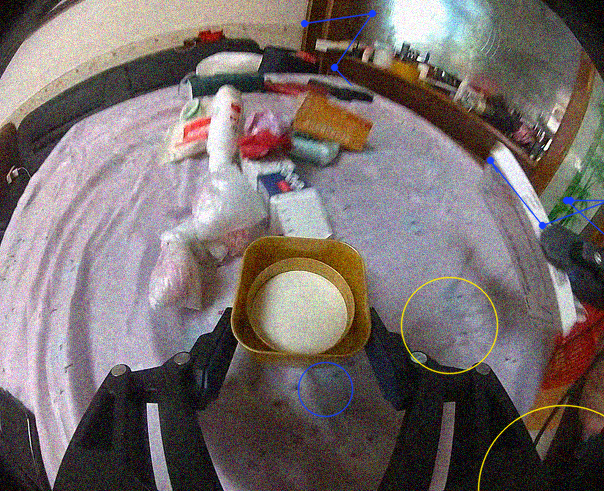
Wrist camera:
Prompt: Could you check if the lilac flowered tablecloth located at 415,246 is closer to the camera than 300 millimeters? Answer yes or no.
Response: Yes

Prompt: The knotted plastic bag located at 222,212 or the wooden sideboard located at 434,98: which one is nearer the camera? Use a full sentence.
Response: In the comparison between the knotted plastic bag located at 222,212 and the wooden sideboard located at 434,98, the closer to the camera is the knotted plastic bag.

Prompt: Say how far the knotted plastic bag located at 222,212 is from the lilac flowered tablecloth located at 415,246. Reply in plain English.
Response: Straight-line distance, the knotted plastic bag located at 222,212 to the lilac flowered tablecloth located at 415,246: 168 millimeters.

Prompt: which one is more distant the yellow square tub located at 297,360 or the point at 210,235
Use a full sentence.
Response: Of the yellow square tub located at 297,360 and the point at 210,235, the more remote from the camera is the point at 210,235.

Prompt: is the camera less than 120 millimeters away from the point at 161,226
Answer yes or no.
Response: No

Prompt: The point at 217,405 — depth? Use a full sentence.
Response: Measured from the camera, the point at 217,405 is 103 millimeters away.

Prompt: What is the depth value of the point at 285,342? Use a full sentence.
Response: The distance from the camera to the point at 285,342 is 102 millimeters.

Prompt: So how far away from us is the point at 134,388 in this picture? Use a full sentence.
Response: The picture puts the point at 134,388 at a depth of 57 millimeters.

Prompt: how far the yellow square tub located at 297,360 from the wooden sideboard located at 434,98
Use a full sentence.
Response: The yellow square tub located at 297,360 and the wooden sideboard located at 434,98 are 810 millimeters apart.

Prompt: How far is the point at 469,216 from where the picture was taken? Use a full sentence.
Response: From the lens, the point at 469,216 is about 248 millimeters away.

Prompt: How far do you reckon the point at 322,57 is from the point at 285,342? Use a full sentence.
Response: The distance from the point at 322,57 to the point at 285,342 is 1383 millimeters.

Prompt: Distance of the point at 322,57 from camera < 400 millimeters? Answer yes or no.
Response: No

